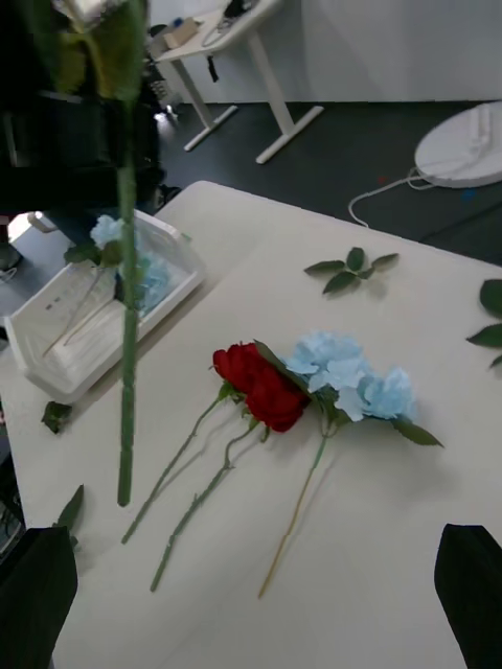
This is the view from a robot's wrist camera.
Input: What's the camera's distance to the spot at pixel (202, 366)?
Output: About 0.66 m.
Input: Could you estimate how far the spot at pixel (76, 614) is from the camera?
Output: About 0.50 m.
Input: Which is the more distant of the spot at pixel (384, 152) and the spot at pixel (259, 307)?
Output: The spot at pixel (384, 152).
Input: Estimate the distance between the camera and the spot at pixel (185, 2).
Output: About 2.73 m.
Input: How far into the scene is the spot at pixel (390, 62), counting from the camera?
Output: About 2.05 m.
